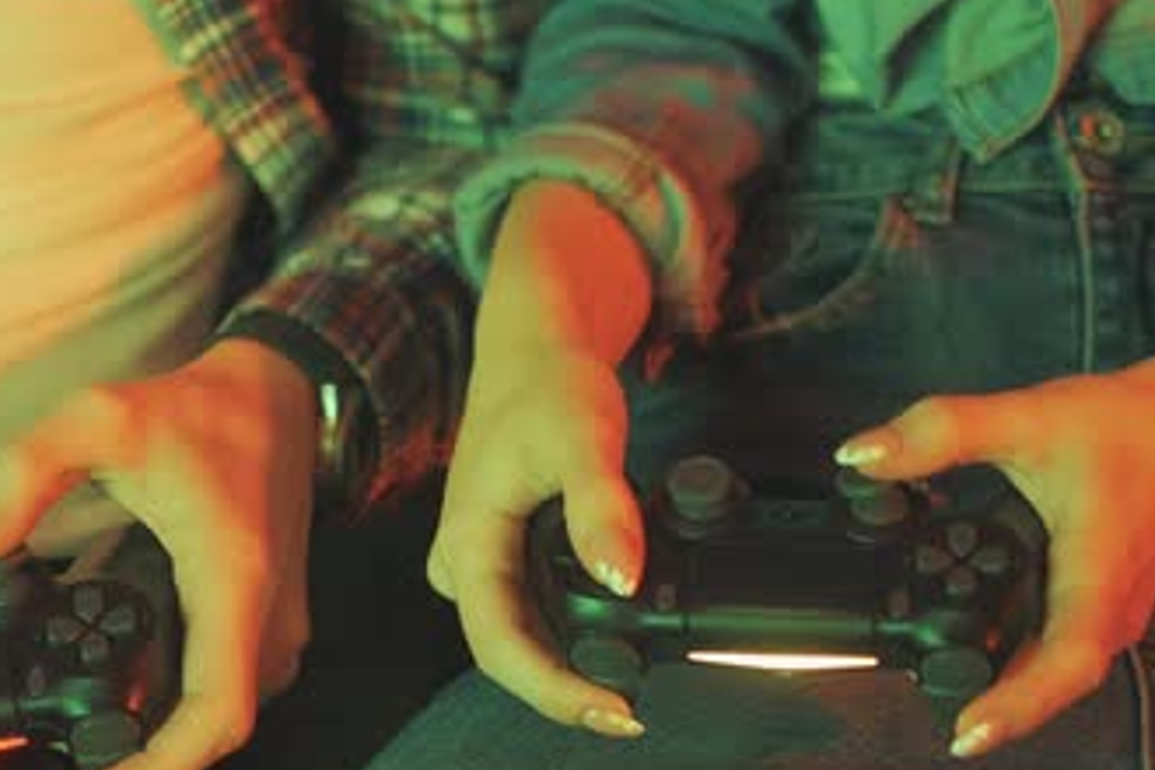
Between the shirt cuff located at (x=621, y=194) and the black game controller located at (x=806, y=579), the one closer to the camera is the black game controller.
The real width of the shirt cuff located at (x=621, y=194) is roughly 0.090m.
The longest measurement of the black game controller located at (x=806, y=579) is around 0.153m.
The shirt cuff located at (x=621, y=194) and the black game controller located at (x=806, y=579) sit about 0.198m from each other.
